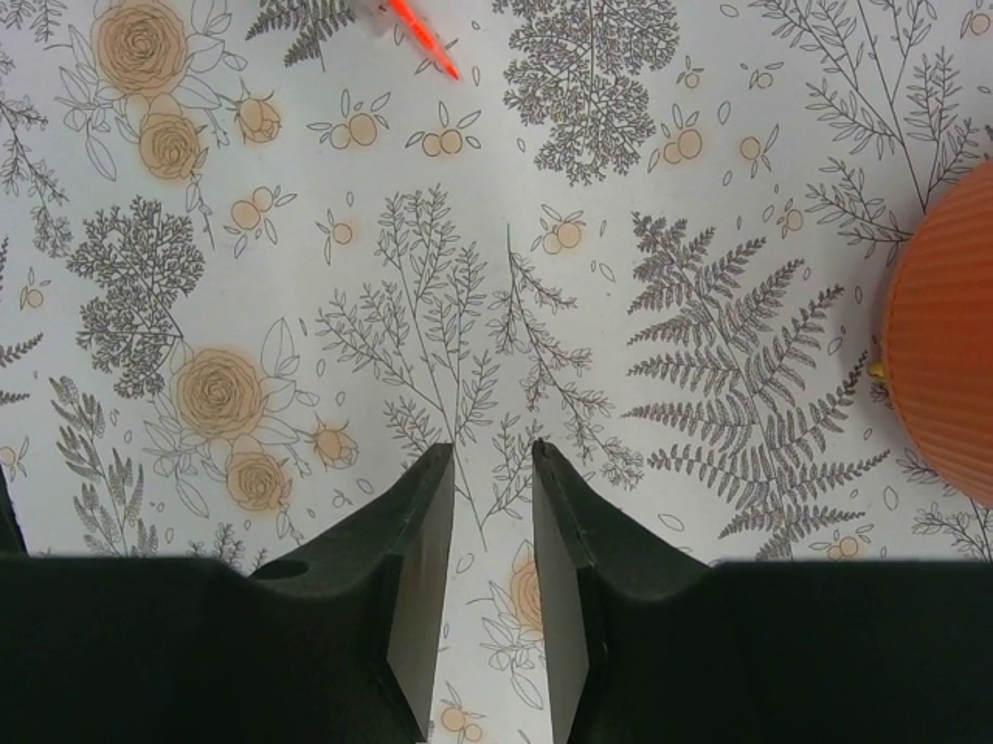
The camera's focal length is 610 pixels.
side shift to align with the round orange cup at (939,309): 14cm to the right.
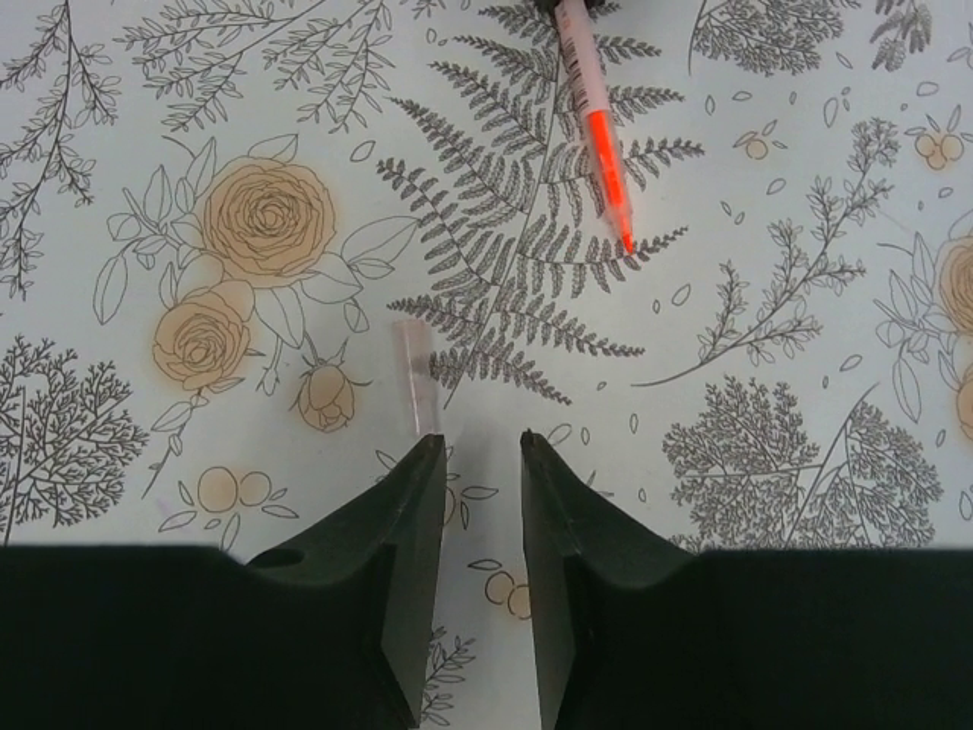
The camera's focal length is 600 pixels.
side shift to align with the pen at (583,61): 3cm to the right.
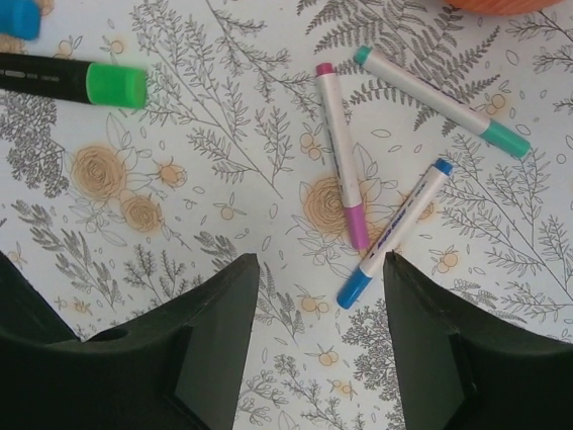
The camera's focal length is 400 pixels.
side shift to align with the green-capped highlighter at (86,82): 15cm to the left.
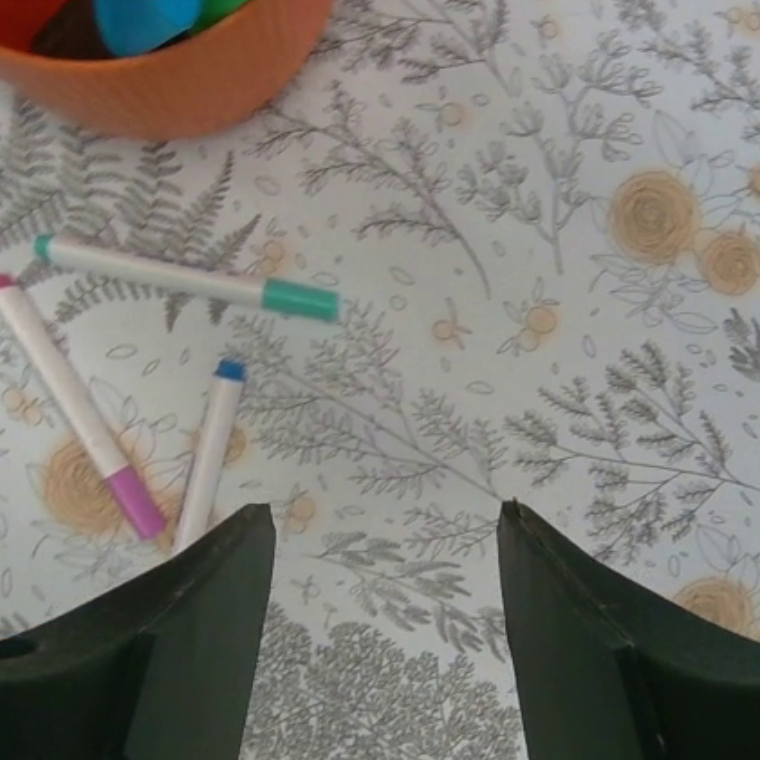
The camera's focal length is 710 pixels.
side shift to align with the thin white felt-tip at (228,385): 7cm to the left.
